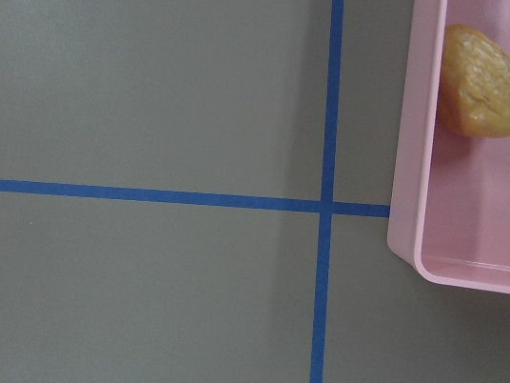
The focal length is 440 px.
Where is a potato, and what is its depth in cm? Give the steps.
Location: (483, 80)
Endpoints: (485, 35), (485, 136)
Size in the image = 136 − 35 = 101 px
Actual size ≈ 7.2 cm
Distance from the camera = focal length × actual size / size in the image = 440 × 7.2 / 101 = 31.4 cm
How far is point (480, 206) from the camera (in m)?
0.355
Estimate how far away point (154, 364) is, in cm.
36.2
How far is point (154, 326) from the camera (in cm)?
36.4
